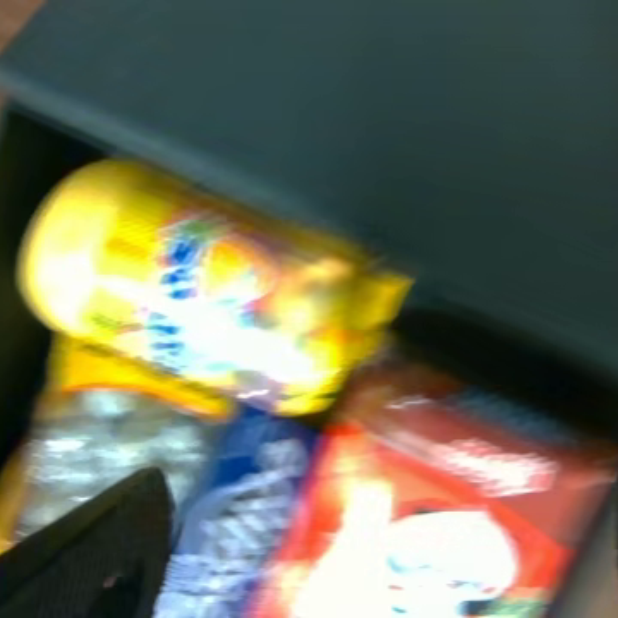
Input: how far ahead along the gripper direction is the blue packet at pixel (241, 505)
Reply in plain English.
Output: Still 0.060 m.
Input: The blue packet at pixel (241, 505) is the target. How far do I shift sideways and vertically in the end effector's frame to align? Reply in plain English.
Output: It's 0.046 m left and 0.058 m down.
